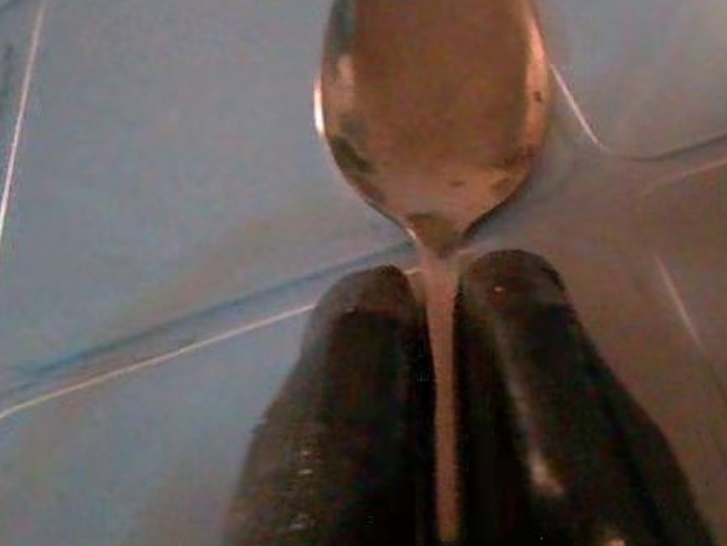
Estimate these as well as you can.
Which one is less deep in the scene, the spot at (643, 334) or the spot at (159, 142)? Tell me briefly.

The spot at (643, 334), it seems.

What's the straight distance from the spot at (88, 439) over to the spot at (159, 142)? Roughly is fine. Tell me briefly.

Close to 5 centimetres.

Has the spot at (628, 281) got more than 20 centimetres of space between it and the camera? Answer yes or no.

no

